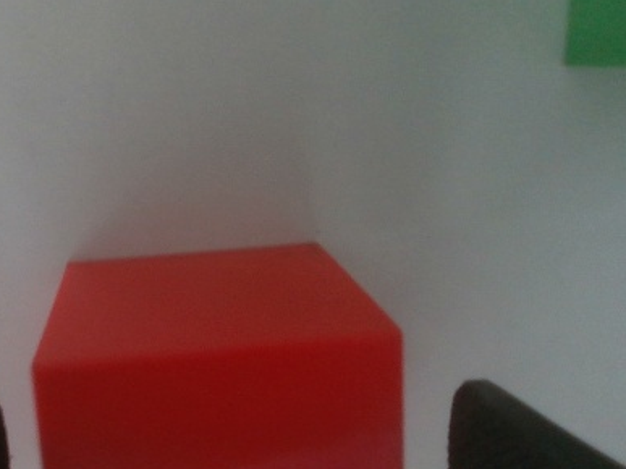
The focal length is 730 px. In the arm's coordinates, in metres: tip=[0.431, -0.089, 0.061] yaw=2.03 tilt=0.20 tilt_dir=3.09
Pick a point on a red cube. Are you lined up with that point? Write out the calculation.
Red cube: pixel (217, 367)
Spot straight below the gripper: (242, 441)
Error right in the image ≈ -0.005 m
Error up in the image ≈ 0.018 m
Image right, in the arm's axes = (cos(yaw), sin(yaw)) = (cos(2.03), sin(2.03)) = (-0.443, 0.896)
Image up, in the arm's axes = (-sin(yaw), cos(yaw)) = (-0.896, -0.443)
Move = error right × image right + error up × image up = -0.005 × (-0.443, 0.896) + 0.018 × (-0.896, -0.443) = (-0.014, -0.012) m
New position = tip + move = (0.431, -0.089) + (-0.014, -0.012) = (0.417, -0.101) m
Distance to move = √((-0.014)² + (-0.012)²) = 0.018 m
Lined up (within 0.02 m)? 0.018 < 0.02, so yes
